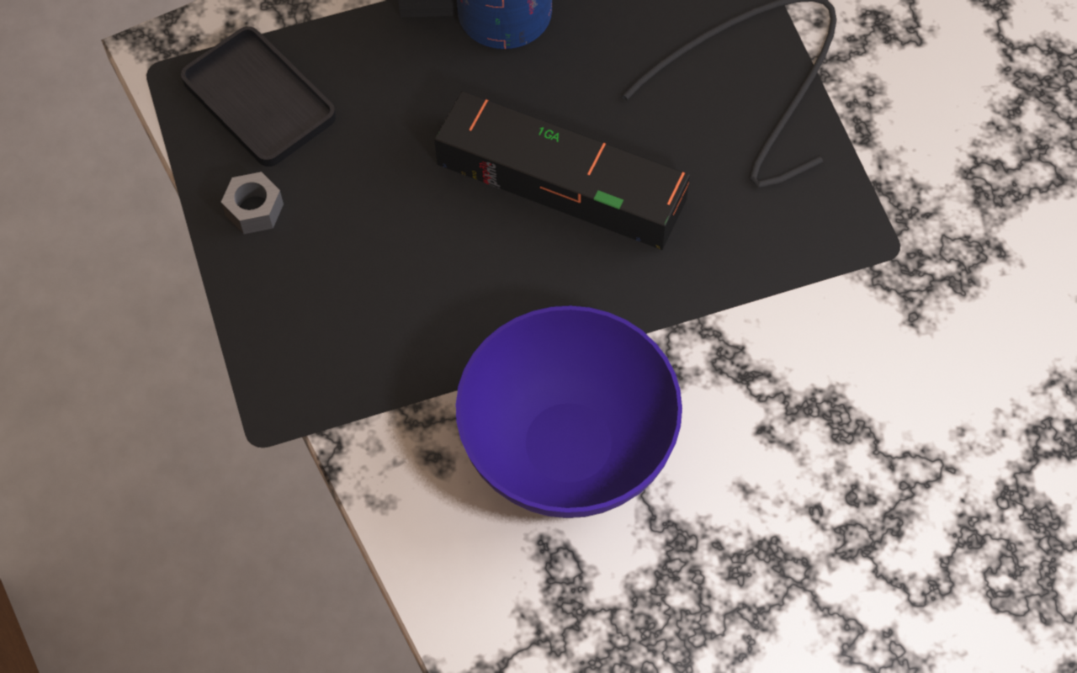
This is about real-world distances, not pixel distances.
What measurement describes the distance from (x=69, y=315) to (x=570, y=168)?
1.167 meters

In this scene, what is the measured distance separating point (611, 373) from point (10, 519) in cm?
116.2

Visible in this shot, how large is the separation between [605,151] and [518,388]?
0.197 metres

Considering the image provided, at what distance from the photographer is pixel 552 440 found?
4.126 feet

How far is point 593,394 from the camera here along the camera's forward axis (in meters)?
1.271

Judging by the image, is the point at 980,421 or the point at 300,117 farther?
the point at 300,117

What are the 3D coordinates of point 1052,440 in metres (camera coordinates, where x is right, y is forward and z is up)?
(0.364, 1.258, -0.074)

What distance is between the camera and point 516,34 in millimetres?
1394

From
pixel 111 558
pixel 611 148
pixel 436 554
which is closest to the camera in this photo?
pixel 436 554

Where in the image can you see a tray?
(258, 96)

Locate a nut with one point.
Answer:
(247, 190)

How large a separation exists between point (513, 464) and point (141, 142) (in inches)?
52.42

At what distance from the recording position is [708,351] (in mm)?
1293

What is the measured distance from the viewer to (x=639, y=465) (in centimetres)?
123.2

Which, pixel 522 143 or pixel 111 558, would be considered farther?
pixel 111 558

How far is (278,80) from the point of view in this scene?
1.401 m

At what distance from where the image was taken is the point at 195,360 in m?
2.267

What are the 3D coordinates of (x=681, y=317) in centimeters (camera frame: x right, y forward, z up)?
(10.5, 130.5, 1.4)

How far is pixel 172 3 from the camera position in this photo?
8.280 ft
